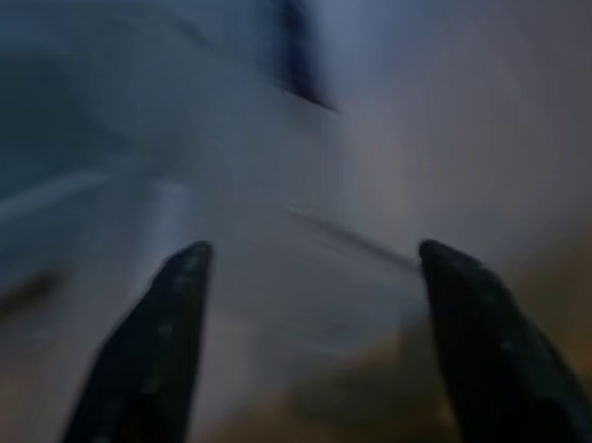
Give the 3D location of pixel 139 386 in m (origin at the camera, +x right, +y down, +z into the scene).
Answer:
(-0.023, 0.024, 0.066)

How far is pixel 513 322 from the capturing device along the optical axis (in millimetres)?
77

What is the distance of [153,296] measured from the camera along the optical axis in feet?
0.274

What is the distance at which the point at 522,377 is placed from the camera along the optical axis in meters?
0.068

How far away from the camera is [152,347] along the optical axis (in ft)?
0.236

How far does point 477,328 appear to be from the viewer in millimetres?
80

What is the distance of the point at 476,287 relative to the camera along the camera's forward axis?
8.4cm

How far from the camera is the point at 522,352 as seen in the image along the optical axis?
0.071 meters

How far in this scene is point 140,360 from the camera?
70mm

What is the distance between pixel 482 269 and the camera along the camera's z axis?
90mm
